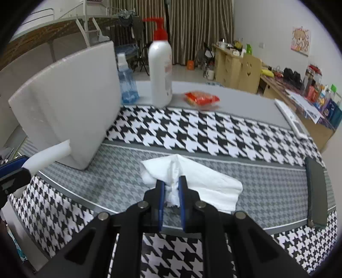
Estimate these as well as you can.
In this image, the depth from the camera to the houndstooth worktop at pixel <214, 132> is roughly 0.229 m.
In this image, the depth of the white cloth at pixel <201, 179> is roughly 0.119 m.
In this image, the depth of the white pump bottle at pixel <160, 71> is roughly 0.217 m.
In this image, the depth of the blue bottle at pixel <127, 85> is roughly 0.272 m.
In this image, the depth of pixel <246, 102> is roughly 0.314 m.
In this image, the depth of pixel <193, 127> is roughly 0.240 m.
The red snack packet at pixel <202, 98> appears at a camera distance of 0.266 m.
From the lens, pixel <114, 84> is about 0.220 m away.
